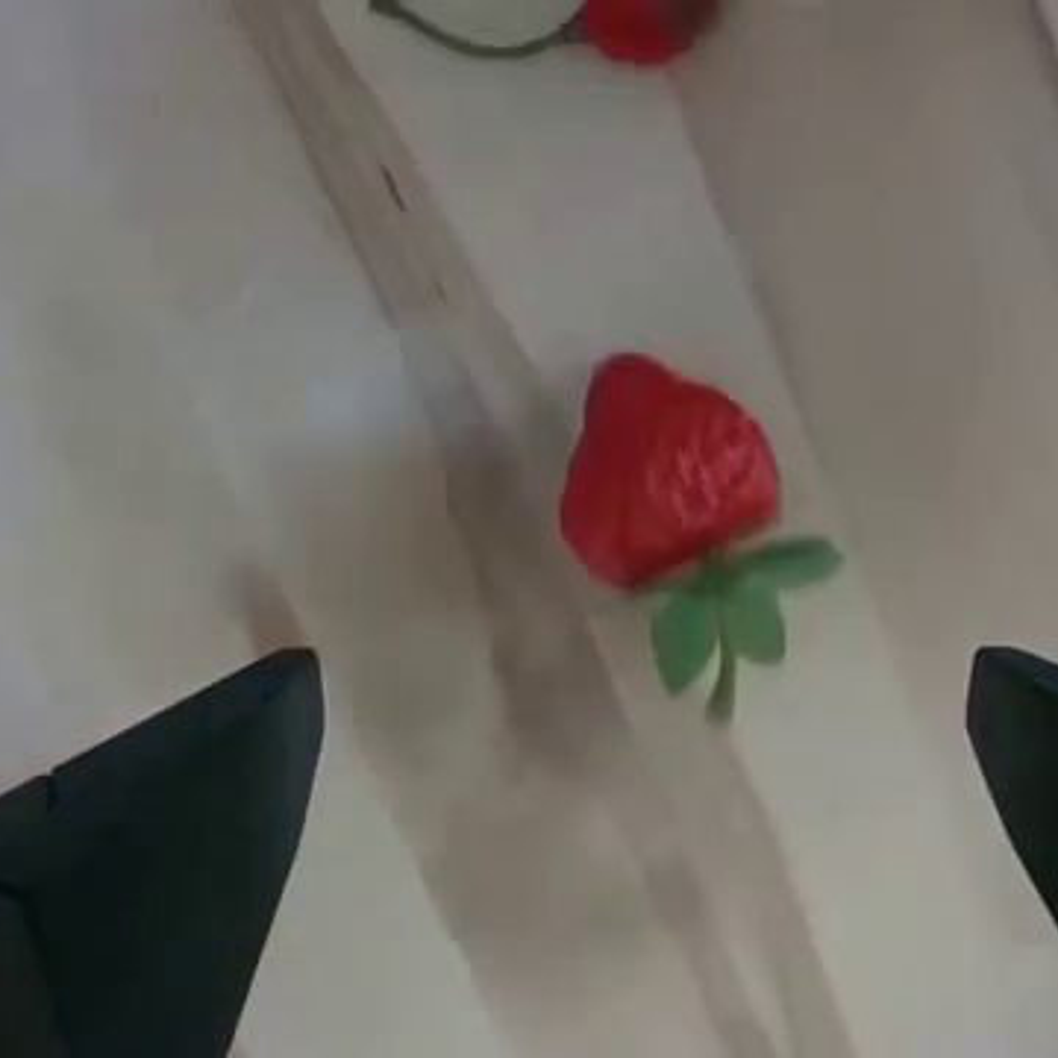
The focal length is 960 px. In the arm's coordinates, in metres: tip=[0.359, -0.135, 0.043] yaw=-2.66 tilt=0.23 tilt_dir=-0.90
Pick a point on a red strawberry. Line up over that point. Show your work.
Red strawberry: at (665, 477)
Spot straight below the gripper: (669, 633)
Offset right in the image ≈ 0.000 m
Offset up in the image ≈ 0.023 m
Image right, in the arm's axes = (cos(yaw), sin(yaw)) = (cos(-2.66), sin(-2.66)) = (-0.886, -0.463)
Image up, in the arm's axes = (-sin(yaw), cos(yaw)) = (0.463, -0.886)
Move = offset right × image right + offset up × image up = 0.000 × (-0.886, -0.463) + 0.023 × (0.463, -0.886) = (0.011, -0.020) m
New position = tip + move = (0.359, -0.135) + (0.011, -0.020) = (0.370, -0.155) m
Length of the move = √(0.011² + (-0.020)²) = 0.023 m
Lined up before the move (within 0.02 m)? 0.023 ≥ 0.02, so no
